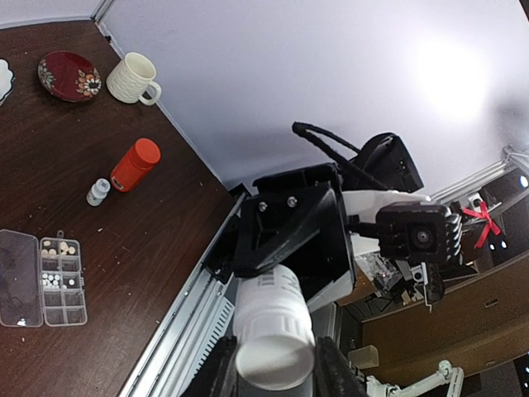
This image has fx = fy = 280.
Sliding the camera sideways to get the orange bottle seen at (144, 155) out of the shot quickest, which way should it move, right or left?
right
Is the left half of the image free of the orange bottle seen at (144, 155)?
no
